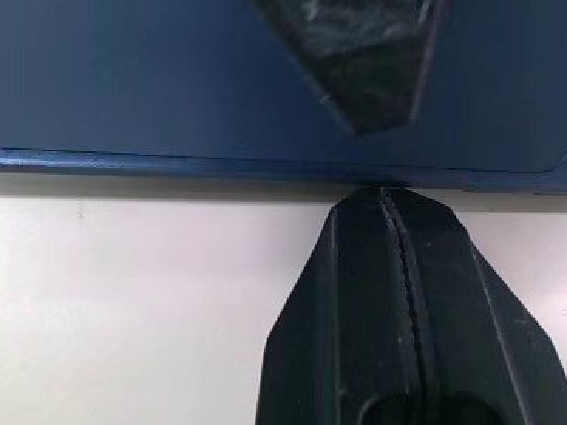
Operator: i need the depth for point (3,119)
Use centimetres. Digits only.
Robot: 8.4
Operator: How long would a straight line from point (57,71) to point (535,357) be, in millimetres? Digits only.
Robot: 69
